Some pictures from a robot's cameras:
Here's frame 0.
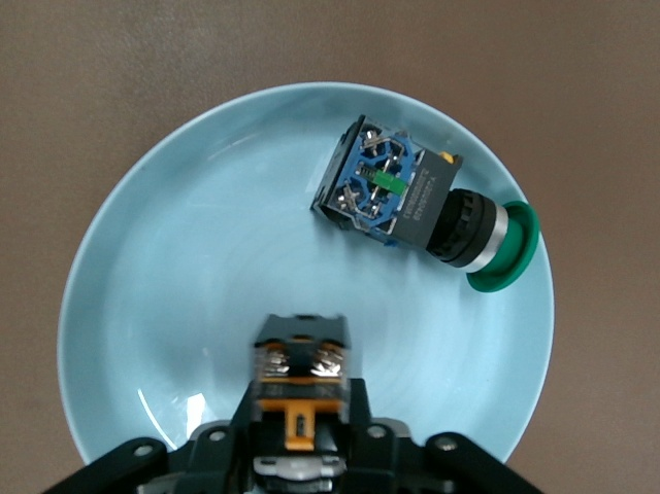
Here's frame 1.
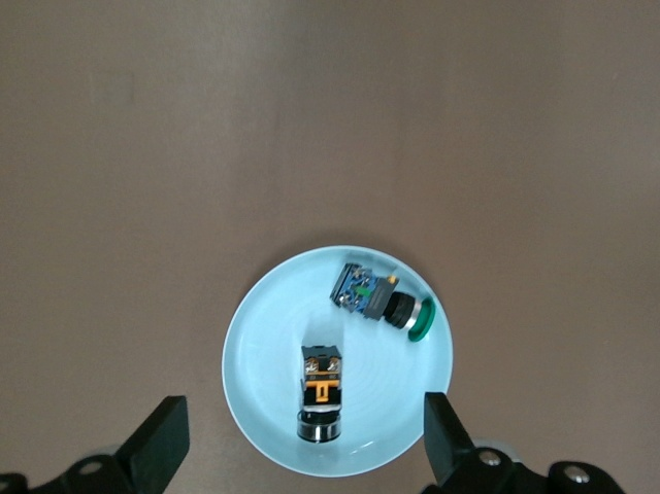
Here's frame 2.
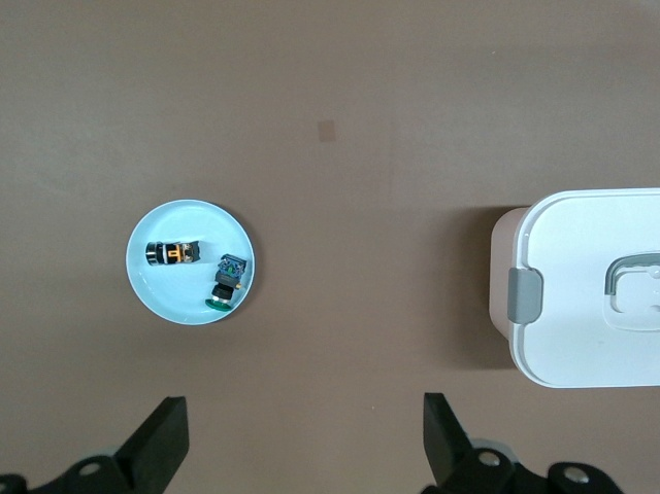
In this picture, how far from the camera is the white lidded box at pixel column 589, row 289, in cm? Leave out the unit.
44.9
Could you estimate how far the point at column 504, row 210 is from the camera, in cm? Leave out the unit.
59.3
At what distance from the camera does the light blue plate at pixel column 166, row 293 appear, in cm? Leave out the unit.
59.9
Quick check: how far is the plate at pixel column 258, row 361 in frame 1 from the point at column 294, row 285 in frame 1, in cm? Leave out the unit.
6.7
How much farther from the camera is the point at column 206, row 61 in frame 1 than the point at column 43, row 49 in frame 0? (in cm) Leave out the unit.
17.8
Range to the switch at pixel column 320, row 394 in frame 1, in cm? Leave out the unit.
28.8
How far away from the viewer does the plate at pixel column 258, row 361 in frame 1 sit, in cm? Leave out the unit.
32.0
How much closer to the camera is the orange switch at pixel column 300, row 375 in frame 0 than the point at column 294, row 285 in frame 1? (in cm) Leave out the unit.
20.2
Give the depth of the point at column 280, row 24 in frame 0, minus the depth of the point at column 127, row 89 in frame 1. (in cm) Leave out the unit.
-15.2
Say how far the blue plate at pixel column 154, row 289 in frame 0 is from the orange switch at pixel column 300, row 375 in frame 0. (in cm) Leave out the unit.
6.3
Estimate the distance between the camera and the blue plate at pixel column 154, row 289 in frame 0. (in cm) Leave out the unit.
14.3
